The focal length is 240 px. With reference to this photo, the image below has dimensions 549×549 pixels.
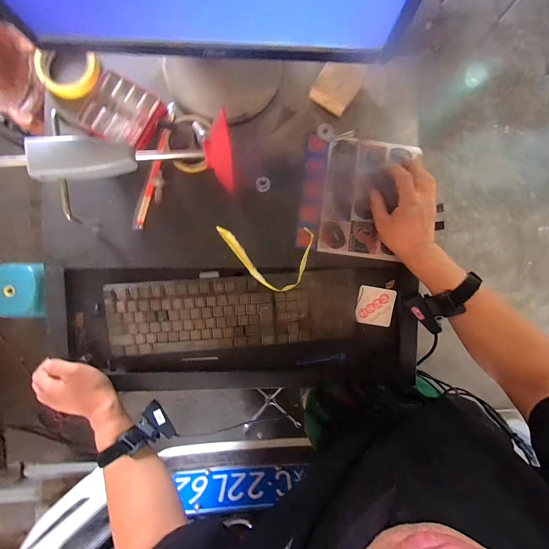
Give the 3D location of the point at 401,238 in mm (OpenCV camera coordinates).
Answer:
(202, -58, 385)

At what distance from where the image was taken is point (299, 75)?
419mm

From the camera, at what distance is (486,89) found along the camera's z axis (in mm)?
1585

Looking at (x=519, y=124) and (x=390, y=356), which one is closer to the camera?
(x=390, y=356)

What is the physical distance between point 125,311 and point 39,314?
124.7cm

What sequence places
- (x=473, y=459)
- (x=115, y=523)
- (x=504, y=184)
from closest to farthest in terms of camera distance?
1. (x=115, y=523)
2. (x=473, y=459)
3. (x=504, y=184)

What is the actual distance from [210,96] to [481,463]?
716 mm

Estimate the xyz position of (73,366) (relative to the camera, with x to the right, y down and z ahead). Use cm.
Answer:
(-32.0, 14.7, 38.4)

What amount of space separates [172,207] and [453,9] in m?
2.058

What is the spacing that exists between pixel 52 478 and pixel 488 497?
1716 millimetres

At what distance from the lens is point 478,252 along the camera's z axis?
134.1cm

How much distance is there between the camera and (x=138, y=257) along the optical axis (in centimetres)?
41.0

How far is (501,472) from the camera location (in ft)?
1.159

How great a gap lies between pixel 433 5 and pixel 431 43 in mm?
163

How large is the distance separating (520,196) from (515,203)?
59mm

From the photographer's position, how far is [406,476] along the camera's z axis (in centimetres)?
40.1

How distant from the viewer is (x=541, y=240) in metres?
1.407

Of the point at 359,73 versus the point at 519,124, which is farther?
the point at 519,124

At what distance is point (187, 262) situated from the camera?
43.0 centimetres

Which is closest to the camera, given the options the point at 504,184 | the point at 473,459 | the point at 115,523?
the point at 115,523

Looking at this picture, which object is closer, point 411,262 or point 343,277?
point 411,262

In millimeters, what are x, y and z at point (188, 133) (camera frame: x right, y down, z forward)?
(-143, -232, 399)

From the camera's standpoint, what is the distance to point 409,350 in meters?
0.445
